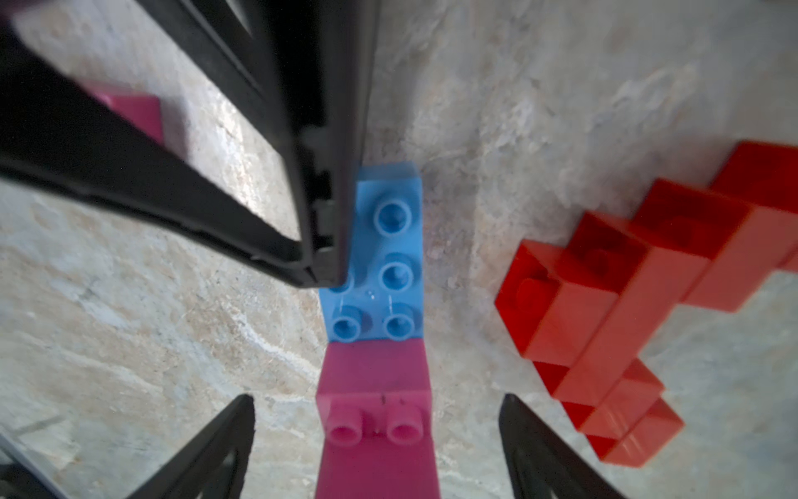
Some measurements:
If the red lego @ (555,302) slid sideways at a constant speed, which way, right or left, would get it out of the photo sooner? Right
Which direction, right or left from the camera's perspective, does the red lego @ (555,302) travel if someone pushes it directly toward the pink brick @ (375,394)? Left
